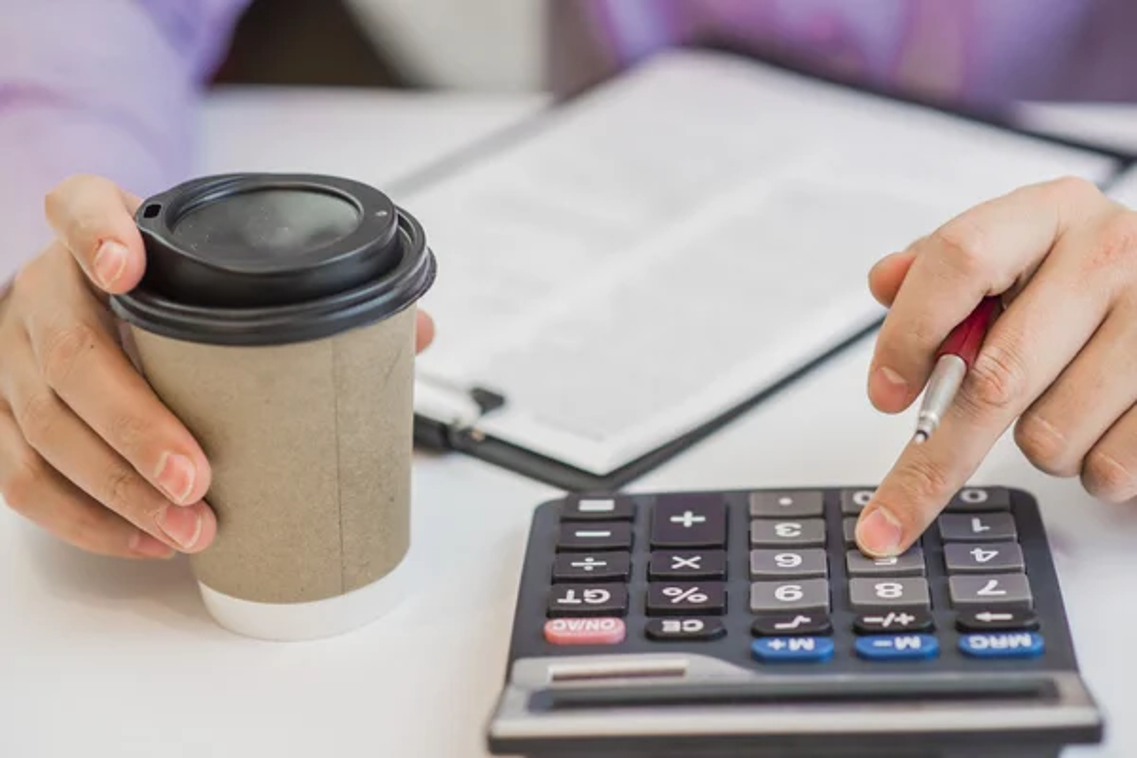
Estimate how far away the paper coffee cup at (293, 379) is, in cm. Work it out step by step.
Opposite edges: (272, 173), (272, 639)
Actual size ≈ 12.7 cm
Size in the image = 639 − 173 = 466 px
Focal length ≈ 2950 px
Depth = focal length × actual size / size in the image = 2950 × 12.7 / 466 = 80.4 cm
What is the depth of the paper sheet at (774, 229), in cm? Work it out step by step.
Opposite edges: (428, 418), (990, 126)
Actual size ≈ 22.8 cm
Size in the image = √((990 − 428)² + (418 − 126)²) = 633 px
Depth = focal length × actual size / size in the image = 2950 × 22.8 / 633 = 106.3 cm
